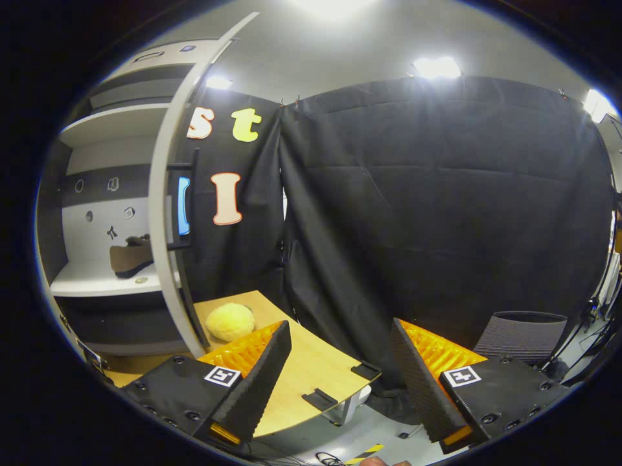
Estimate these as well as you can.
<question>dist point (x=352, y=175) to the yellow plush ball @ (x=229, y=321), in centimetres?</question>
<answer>About 82.5 centimetres.</answer>
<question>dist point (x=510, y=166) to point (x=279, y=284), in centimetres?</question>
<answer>About 135.3 centimetres.</answer>
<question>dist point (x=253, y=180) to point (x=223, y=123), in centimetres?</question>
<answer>About 44.8 centimetres.</answer>
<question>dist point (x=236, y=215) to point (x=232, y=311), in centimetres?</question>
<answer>About 65.1 centimetres.</answer>
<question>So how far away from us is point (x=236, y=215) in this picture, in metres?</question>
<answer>About 1.125 metres.</answer>
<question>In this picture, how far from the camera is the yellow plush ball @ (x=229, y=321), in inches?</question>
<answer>About 23.9 inches.</answer>
